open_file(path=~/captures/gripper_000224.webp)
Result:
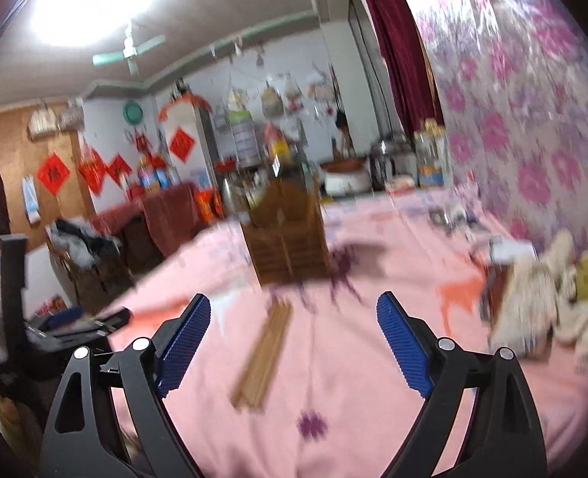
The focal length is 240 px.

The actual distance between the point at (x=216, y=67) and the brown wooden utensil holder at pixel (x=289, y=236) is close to 304.2 centimetres.
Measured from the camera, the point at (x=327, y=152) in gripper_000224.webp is 253.9 centimetres away.
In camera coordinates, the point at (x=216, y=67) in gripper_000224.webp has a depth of 230.5 centimetres.
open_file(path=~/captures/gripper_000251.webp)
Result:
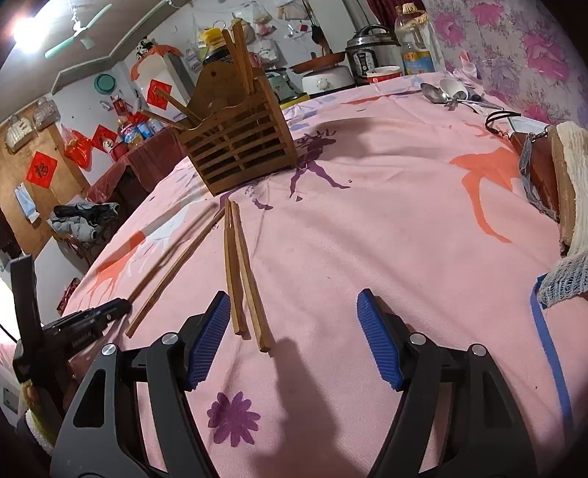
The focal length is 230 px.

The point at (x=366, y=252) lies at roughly 14.9 centimetres from the camera.
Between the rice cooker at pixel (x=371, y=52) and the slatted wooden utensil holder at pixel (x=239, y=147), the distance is 77.0 centimetres.
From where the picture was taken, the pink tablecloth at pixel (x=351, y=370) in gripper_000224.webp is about 24.1 centimetres away.
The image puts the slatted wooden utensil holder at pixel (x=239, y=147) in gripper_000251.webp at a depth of 29.1 centimetres.
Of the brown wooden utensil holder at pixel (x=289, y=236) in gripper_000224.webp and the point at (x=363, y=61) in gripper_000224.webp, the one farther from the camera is the point at (x=363, y=61) in gripper_000224.webp.
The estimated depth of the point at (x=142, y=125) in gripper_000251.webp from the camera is 156.8 centimetres.
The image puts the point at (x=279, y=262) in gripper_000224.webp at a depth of 44.6 centimetres.
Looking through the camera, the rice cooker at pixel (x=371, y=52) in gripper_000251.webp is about 62.2 centimetres away.
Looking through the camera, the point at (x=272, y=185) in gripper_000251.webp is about 27.5 centimetres away.
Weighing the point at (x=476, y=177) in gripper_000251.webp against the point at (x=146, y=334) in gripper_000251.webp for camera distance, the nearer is the point at (x=476, y=177) in gripper_000251.webp.
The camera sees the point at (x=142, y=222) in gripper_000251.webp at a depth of 43.8 centimetres.
